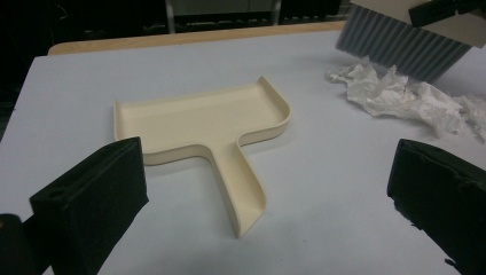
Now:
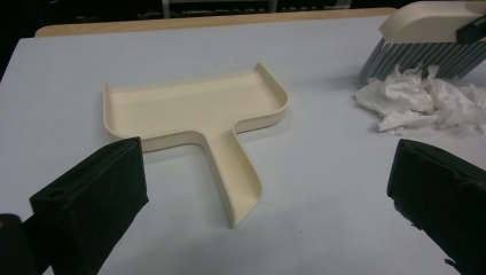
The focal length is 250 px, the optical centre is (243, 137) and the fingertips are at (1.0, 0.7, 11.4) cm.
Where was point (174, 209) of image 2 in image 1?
[182, 219]
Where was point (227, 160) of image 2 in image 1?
[232, 172]
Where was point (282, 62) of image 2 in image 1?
[284, 75]
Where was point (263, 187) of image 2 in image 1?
[266, 197]
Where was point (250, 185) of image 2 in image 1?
[254, 195]
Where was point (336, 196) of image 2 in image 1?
[338, 204]
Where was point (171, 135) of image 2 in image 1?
[178, 149]
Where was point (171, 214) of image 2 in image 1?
[178, 225]
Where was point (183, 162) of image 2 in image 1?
[190, 174]
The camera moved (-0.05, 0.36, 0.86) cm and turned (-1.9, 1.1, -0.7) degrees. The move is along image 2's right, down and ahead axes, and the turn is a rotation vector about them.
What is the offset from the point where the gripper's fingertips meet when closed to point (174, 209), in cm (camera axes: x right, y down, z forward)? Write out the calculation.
Match in image 1: (182, 219)
Lens distortion: small
Corrected for the turn = (182, 219) rotated by (1.9, -1.1, 0.7) degrees = (177, 210)
Disparity in x = 177 − 174 = 3 px, too small to triangulate
Estimated depth ≈ 17.8 cm
Right of the camera = (x − centre x) × depth / focal length = (174 − 243) × 17.8 / 250 = -4.9 cm
Down from the camera = (y − centre y) × depth / focal length = (209 − 137) × 17.8 / 250 = 5.1 cm
Offset = (right, down, depth) − fingertips = (-4.9, 5.1, 17.8) − (1.0, 0.7, 11.4) = (-5.9, 4.4, 6.4) cm
Between the fingers? no
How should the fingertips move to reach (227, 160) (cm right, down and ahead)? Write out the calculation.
Match in image 1: (232, 172)
Lens distortion: small
Corrected for the turn = (232, 172) rotated by (1.9, -1.1, 0.7) degrees = (227, 163)
Disparity in y = 163 − 160 = 3 px, too small to triangulate
Estimated depth ≈ 21.2 cm
Right of the camera = (x − centre x) × depth / focal length = (227 − 243) × 21.2 / 250 = -1.4 cm
Down from the camera = (y − centre y) × depth / focal length = (160 − 137) × 21.2 / 250 = 2.0 cm
Offset = (right, down, depth) − fingertips = (-1.4, 2.0, 21.2) − (1.0, 0.7, 11.4) = (-2.4, 1.3, 9.8) cm
Between the fingers? no
